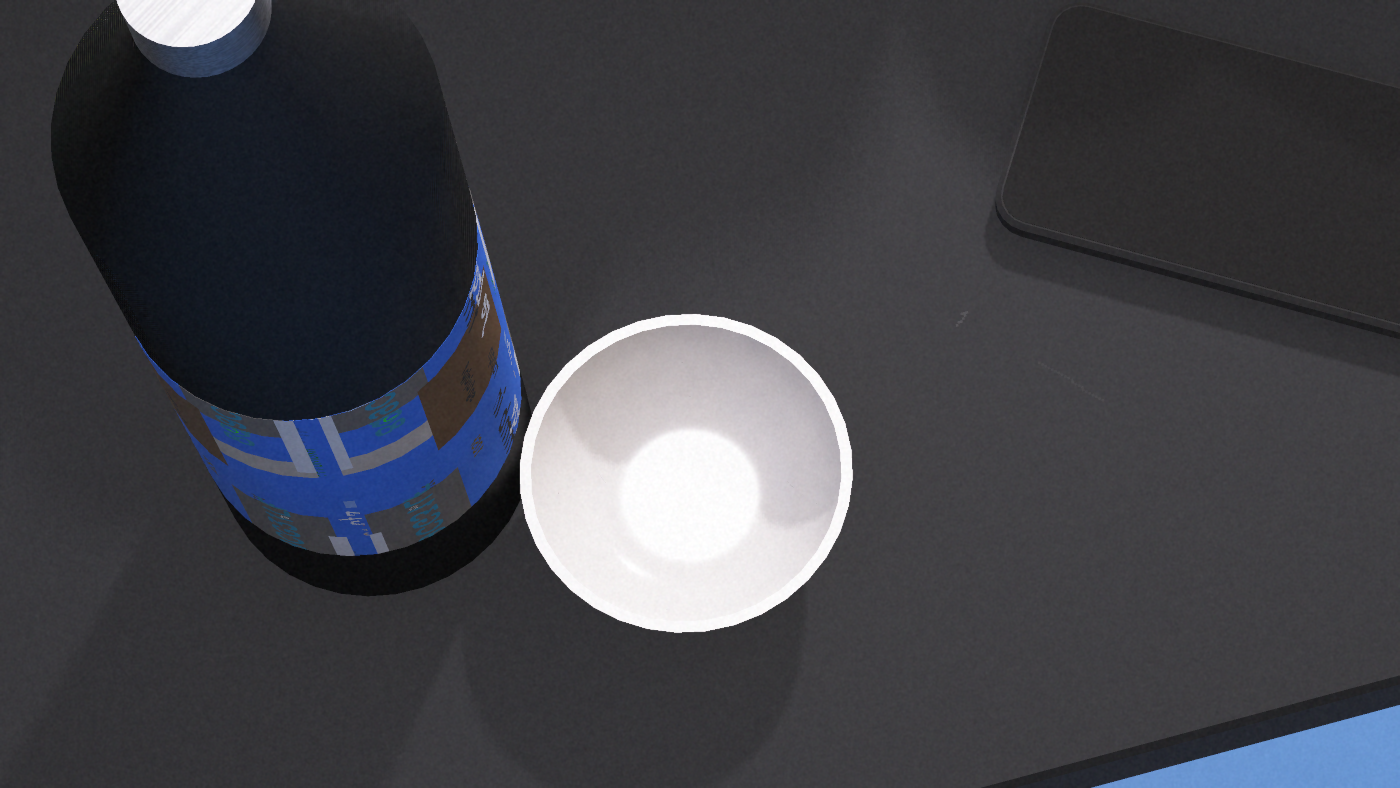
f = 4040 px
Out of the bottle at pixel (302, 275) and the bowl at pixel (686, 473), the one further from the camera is the bowl.
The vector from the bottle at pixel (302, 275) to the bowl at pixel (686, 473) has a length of 25 cm.
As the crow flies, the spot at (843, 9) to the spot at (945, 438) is 13 cm.
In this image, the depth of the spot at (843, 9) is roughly 115 cm.
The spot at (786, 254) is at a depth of 113 cm.
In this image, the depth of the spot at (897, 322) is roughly 112 cm.
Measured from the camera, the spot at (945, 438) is 111 cm away.
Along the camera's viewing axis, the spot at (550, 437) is 110 cm out.
